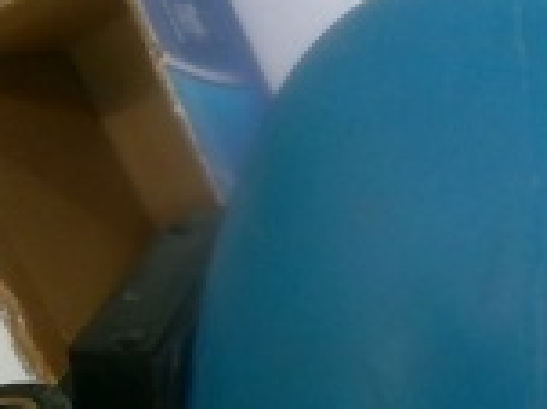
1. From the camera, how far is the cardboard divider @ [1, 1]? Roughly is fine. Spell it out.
Two hundred eighty-six millimetres.
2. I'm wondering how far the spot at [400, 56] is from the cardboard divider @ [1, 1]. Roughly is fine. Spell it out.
Two hundred thirty-five millimetres.
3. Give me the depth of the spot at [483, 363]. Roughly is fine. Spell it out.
Sixty-five millimetres.
